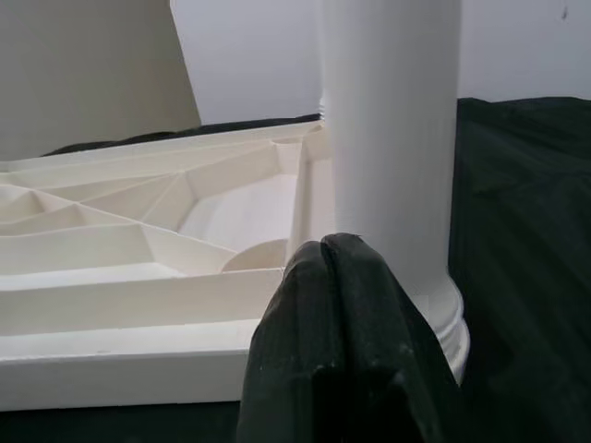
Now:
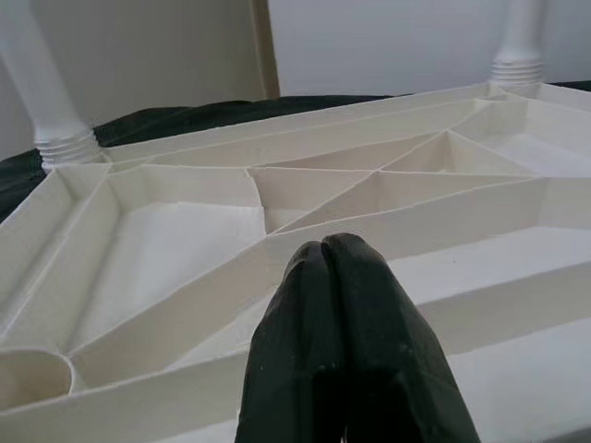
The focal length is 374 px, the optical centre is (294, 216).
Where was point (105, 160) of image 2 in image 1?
out of view
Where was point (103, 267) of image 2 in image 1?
out of view
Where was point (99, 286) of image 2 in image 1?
out of view
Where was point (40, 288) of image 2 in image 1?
out of view
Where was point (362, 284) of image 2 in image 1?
on the gripper
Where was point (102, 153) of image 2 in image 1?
out of view
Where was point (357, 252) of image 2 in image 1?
on the gripper
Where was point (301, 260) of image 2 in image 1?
on the gripper
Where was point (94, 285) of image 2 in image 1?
out of view
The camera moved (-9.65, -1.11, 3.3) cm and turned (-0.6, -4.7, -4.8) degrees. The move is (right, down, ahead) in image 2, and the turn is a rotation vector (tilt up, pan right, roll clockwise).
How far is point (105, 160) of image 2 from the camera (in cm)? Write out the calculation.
Match in image 1: out of view, so can't triangulate
Estimated depth ~ 29.0 cm
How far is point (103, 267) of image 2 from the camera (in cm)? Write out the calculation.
Match in image 1: out of view, so can't triangulate
Estimated depth ~ 22.9 cm
